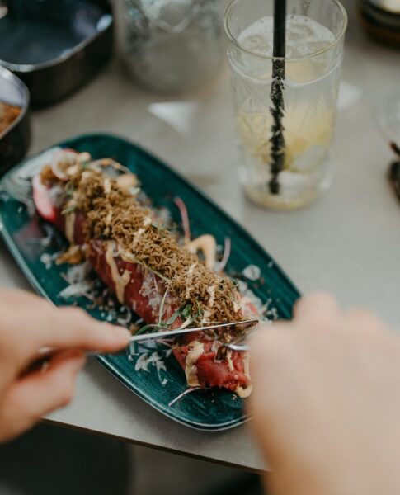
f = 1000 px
Q1. Edge to edge, how wide is the carpaccio dish seen at (x=146, y=263)?
A1. approx. 62 mm

Q2. The sliced radish seen at (x=43, y=200) — depth?
A2. approx. 677 mm

